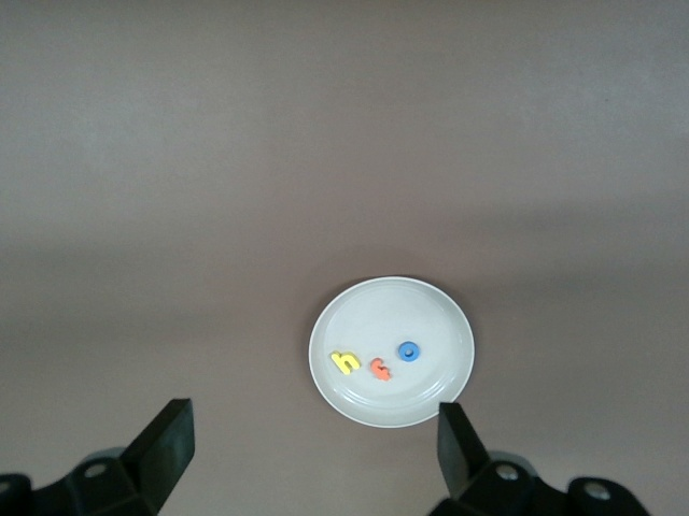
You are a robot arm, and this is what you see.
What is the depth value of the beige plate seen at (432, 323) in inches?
20.0
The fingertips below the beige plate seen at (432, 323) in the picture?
yes
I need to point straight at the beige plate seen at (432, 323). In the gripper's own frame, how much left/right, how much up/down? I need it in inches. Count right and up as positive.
4.6, -2.2
